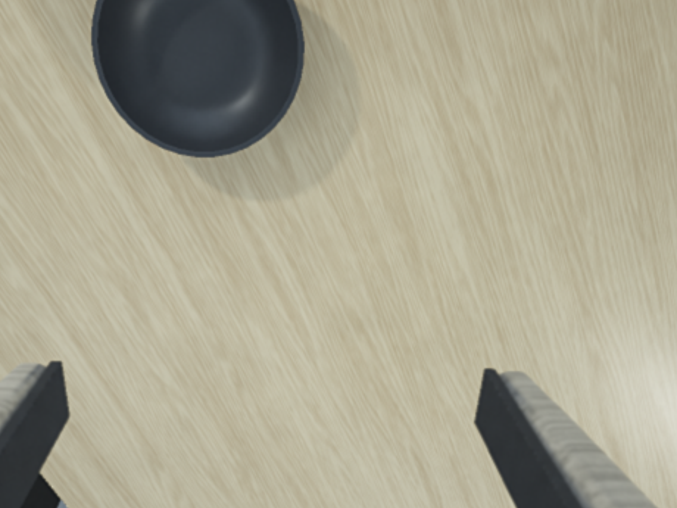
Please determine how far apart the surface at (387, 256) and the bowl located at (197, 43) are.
16.5 cm
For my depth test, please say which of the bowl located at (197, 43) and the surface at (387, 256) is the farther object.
The surface at (387, 256)
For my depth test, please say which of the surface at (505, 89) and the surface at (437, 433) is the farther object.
The surface at (437, 433)
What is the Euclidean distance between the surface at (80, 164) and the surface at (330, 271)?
16.2 cm
